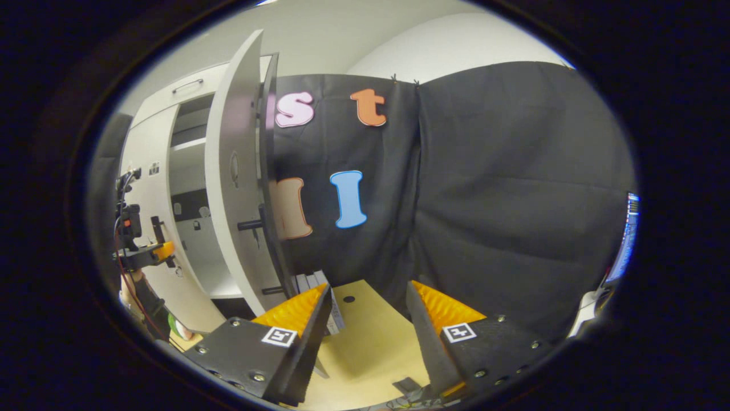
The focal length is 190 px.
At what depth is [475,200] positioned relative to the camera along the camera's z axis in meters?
0.469

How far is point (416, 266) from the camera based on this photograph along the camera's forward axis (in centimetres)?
69.0

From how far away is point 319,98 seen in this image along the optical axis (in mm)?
536

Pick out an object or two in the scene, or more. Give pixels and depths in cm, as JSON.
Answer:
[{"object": "desk", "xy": [365, 342], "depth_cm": 37.1}]

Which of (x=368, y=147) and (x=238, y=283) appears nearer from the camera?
(x=238, y=283)

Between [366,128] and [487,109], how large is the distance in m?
0.426

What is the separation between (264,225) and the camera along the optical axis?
13.0cm

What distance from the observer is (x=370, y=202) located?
628mm

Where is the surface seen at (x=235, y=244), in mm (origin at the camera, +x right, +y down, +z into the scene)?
(-97, 29, 109)

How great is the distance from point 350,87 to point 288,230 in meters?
0.648

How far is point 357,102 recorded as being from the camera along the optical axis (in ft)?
1.878

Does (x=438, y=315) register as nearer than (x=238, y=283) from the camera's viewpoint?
Yes

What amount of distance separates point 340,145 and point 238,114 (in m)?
0.474

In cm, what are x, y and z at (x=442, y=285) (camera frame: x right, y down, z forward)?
(27.6, 30.9, 57.3)

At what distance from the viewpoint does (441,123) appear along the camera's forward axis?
562mm

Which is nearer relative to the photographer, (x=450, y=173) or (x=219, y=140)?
(x=219, y=140)

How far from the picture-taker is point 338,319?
418mm

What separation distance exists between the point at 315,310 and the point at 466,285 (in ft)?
1.854
